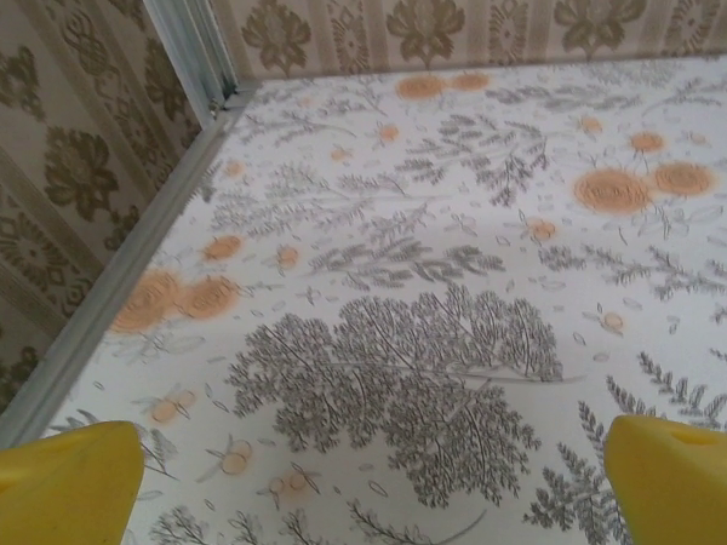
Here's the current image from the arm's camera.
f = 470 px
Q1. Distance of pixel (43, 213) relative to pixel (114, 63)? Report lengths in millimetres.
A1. 139 millimetres

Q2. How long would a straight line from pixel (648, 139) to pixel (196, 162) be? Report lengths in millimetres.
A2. 340 millimetres

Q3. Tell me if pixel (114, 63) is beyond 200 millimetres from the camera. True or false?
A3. true

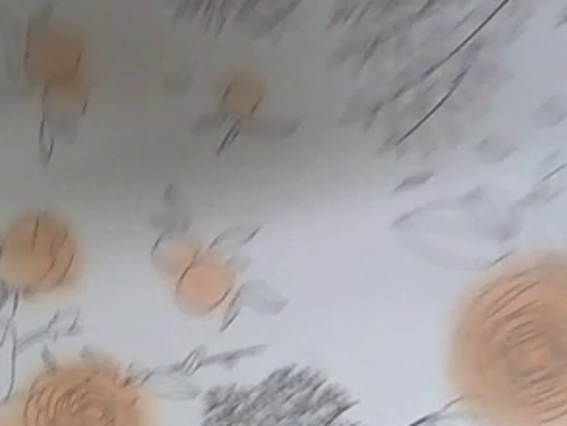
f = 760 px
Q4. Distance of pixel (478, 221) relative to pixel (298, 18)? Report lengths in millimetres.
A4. 61 millimetres

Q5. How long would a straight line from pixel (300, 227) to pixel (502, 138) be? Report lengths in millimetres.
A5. 49 millimetres

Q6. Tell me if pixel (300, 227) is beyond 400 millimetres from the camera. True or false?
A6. false

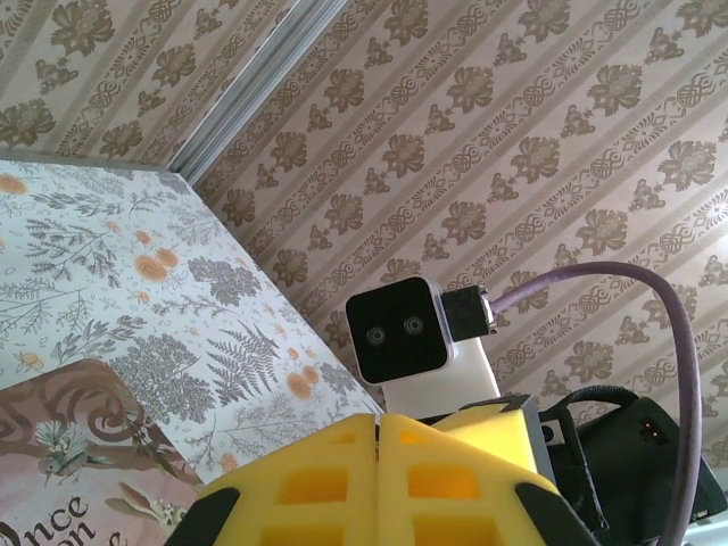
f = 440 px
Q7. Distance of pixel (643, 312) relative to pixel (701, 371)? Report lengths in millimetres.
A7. 116 millimetres

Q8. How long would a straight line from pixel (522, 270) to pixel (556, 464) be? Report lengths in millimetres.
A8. 534 millimetres

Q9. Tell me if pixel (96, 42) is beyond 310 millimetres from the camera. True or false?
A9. true

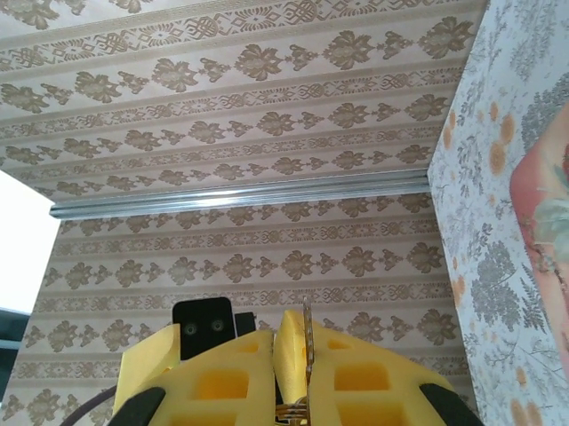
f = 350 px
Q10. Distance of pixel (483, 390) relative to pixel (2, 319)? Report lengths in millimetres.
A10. 3185 millimetres

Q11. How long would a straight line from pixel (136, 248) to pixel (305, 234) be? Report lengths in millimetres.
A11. 421 millimetres

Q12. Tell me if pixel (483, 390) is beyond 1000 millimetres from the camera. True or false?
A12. false

